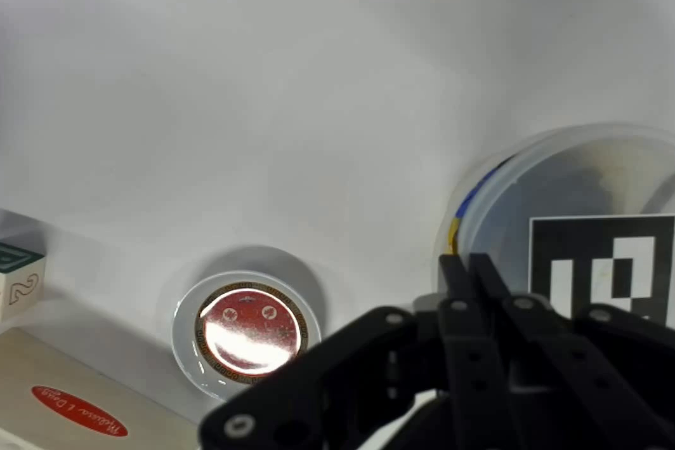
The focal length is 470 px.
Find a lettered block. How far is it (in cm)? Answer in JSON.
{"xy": [8, 266], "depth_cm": 24.6}
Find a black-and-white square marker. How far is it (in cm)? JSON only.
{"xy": [600, 261], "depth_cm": 19.1}
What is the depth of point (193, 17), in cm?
23.8
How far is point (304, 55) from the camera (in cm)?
24.2
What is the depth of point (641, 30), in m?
0.238
